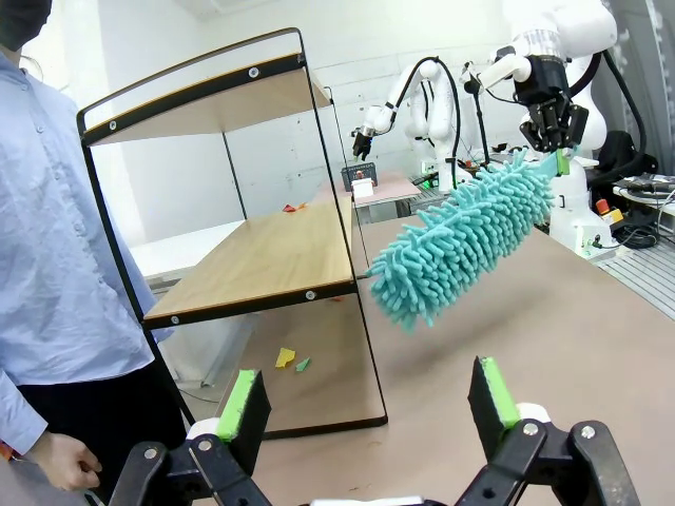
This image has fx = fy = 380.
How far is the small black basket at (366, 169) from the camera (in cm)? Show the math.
Real size: about 19.8 cm
Opposite edges: (343, 180), (376, 173)
Apparent size = sqrt((376 - 343)^2 + (180 - 173)^2) = 34 px
Depth = focal length * real size / apparent size = 380 * 19.8 / 34 = 221.3 cm
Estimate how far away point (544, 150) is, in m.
0.503
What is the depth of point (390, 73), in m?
3.201
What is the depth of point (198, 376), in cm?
202.1
